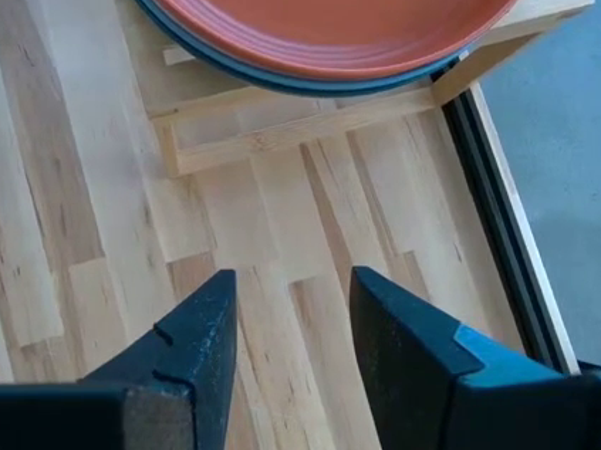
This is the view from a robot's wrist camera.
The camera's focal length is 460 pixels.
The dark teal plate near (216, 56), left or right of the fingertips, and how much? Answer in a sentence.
The side-to-side move that centers the gripper on the dark teal plate near (216, 56) is 25 mm to the left.
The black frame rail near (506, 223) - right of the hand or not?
yes
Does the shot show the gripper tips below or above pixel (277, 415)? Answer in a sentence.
The gripper tips appear above pixel (277, 415) in the shot.
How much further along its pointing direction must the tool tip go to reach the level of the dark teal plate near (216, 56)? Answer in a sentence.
Projected onto the approach axis, the distance from the fingertips to the dark teal plate near (216, 56) comes to 95 mm.
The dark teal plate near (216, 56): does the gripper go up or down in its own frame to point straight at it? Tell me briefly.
Shift up.
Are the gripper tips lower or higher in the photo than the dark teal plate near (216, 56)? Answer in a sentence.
In the photo, the gripper tips appear lower than the dark teal plate near (216, 56).
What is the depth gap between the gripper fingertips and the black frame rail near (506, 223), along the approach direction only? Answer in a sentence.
Projected onto the approach axis, the distance from the fingertips to the black frame rail near (506, 223) comes to 274 mm.
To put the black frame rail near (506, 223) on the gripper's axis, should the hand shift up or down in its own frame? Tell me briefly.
It's down in the gripper's frame.
